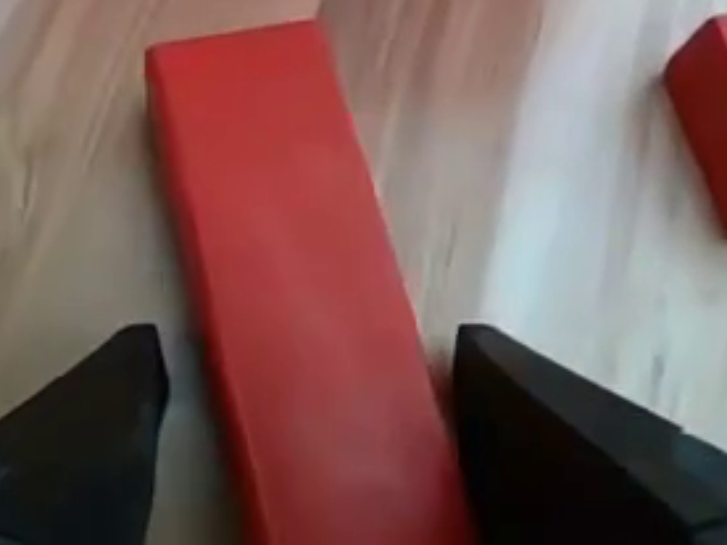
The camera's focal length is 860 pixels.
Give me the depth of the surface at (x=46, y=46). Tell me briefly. Close to 115 mm.
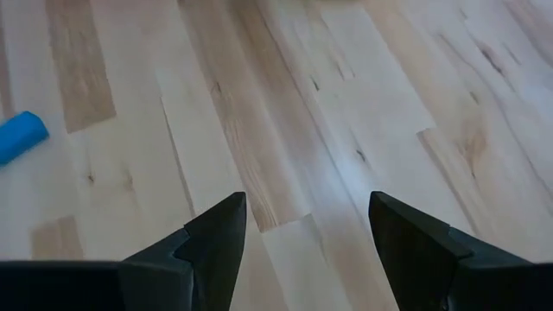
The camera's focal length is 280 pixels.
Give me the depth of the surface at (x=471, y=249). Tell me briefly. Close to 63 mm.
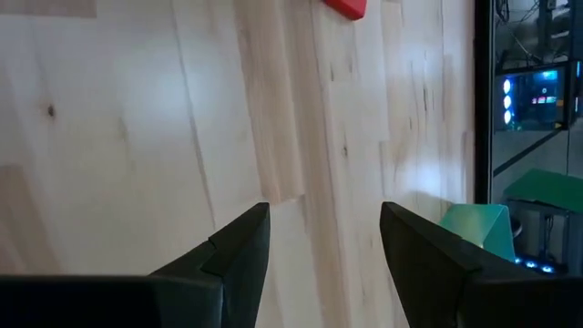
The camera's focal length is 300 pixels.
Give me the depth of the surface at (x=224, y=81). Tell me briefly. Close to 216 mm.
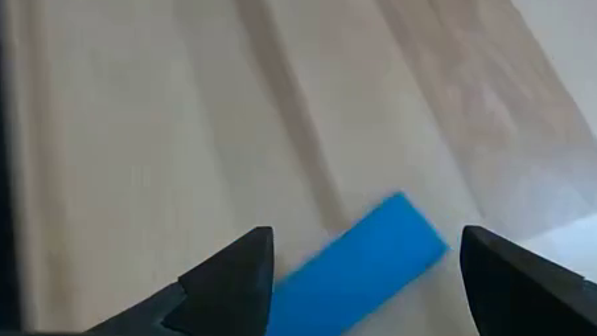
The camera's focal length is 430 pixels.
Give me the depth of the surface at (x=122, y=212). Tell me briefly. Close to 188 mm.
